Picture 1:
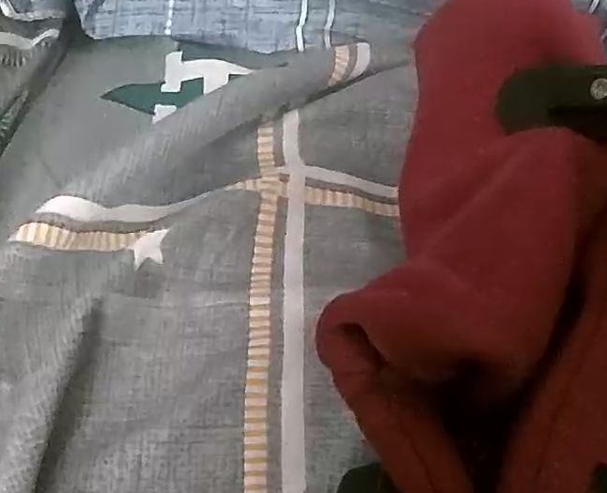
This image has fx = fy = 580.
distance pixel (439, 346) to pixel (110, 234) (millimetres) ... 131
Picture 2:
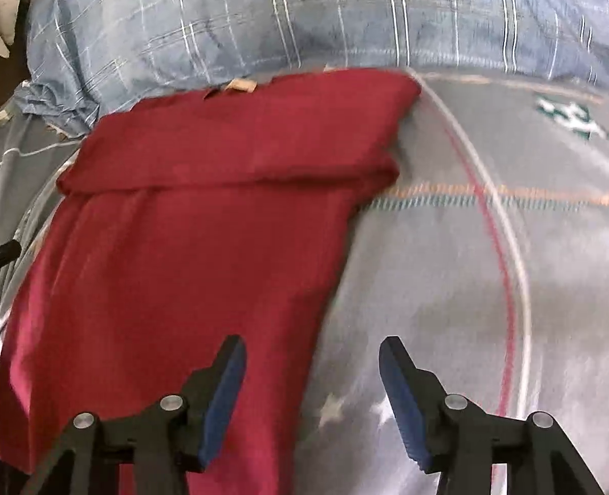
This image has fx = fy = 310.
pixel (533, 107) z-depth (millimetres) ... 225
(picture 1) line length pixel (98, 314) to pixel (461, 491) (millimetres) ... 125
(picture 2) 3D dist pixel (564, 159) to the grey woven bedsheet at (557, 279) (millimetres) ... 117
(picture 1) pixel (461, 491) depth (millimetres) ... 84
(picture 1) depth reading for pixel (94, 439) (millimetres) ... 156
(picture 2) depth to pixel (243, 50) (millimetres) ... 392
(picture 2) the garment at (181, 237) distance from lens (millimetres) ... 204
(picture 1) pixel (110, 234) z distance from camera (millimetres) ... 185
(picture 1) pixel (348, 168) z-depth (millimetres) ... 213
